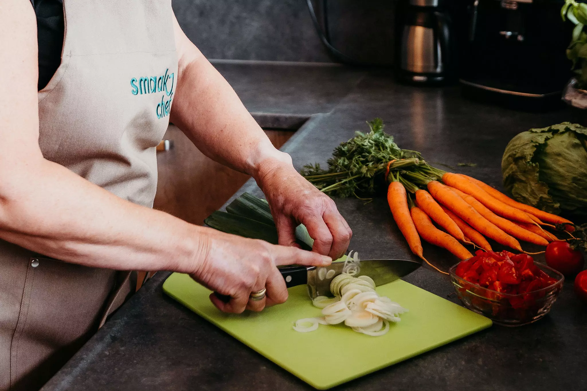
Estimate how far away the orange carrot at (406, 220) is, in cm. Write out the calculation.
Edges: (394, 181), (416, 254)
Actual size ≈ 16.6 cm
Size in the image = √((416 - 394)² + (254 - 181)²) = 76 px
Focal length ≈ 560 px
Distance from the camera = focal length · actual size / size in the image = 560 · 16.6 / 76 = 122.3 cm
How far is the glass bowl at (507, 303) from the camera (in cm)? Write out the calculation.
Edges: (451, 282), (564, 279)
Actual size ≈ 17.5 cm
Size in the image = √((564 - 451)² + (282 - 279)²) = 113 px
Distance from the camera = focal length · actual size / size in the image = 560 · 17.5 / 113 = 86.7 cm
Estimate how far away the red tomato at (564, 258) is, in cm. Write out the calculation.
Edges: (546, 246), (582, 268)
Actual size ≈ 7.6 cm
Size in the image = √((582 - 546)² + (268 - 246)²) = 42 px
Distance from the camera = focal length · actual size / size in the image = 560 · 7.6 / 42 = 101.3 cm
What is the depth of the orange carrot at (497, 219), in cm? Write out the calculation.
Edges: (447, 187), (546, 244)
Actual size ≈ 24.0 cm
Size in the image = √((546 - 447)² + (244 - 187)²) = 114 px
Distance from the camera = focal length · actual size / size in the image = 560 · 24.0 / 114 = 117.9 cm
